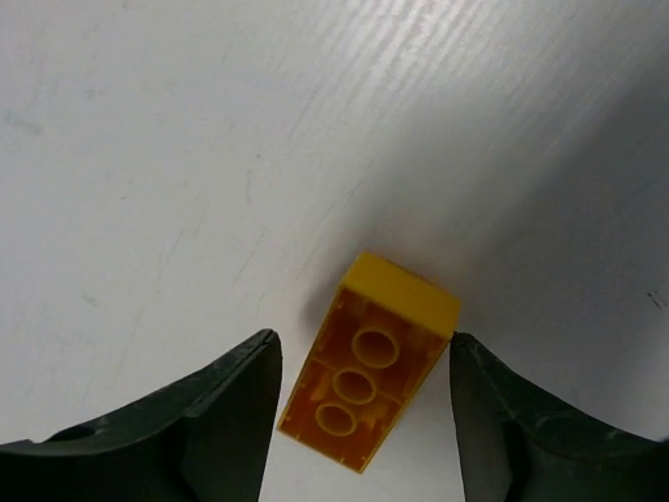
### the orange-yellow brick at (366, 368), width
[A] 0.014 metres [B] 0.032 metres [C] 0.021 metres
[B] 0.032 metres

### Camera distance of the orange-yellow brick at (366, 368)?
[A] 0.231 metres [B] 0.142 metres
[B] 0.142 metres

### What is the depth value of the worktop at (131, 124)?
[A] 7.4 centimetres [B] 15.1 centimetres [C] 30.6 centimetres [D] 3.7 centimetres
[B] 15.1 centimetres

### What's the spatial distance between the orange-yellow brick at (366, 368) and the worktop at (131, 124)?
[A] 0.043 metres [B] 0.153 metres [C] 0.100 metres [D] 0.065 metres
[C] 0.100 metres

